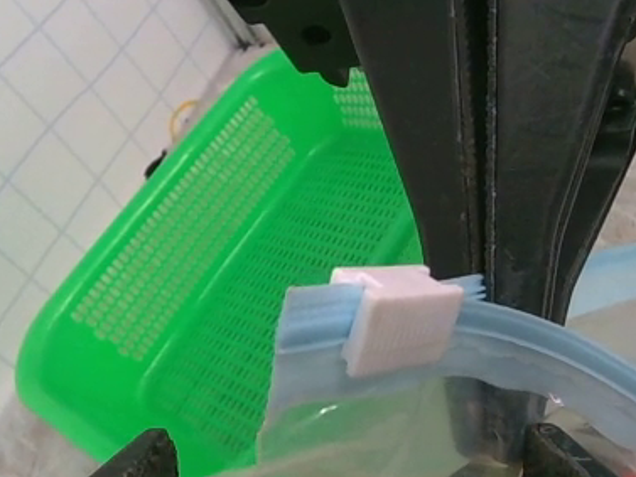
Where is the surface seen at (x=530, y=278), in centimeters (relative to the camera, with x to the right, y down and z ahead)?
(2.9, 0.6, 9.0)

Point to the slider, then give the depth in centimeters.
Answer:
[397, 321], 8.4 centimeters

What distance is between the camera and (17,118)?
666 millimetres

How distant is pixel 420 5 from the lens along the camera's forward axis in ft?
0.31

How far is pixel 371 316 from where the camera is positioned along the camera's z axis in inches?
3.22

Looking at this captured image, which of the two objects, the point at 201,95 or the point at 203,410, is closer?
the point at 203,410

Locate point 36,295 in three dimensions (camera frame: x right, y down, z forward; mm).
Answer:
(-285, 58, 679)

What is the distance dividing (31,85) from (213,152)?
239 millimetres

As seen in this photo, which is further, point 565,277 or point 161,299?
point 161,299

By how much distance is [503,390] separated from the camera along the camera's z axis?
0.09 m

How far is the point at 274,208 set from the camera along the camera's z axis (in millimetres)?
609

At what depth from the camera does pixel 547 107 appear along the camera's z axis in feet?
0.29

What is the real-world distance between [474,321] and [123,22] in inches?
30.59

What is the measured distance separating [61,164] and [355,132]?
0.32 m

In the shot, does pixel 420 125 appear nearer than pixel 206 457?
Yes

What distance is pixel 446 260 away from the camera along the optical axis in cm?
9.5

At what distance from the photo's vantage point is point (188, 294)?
0.57 m

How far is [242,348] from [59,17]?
43.0 cm
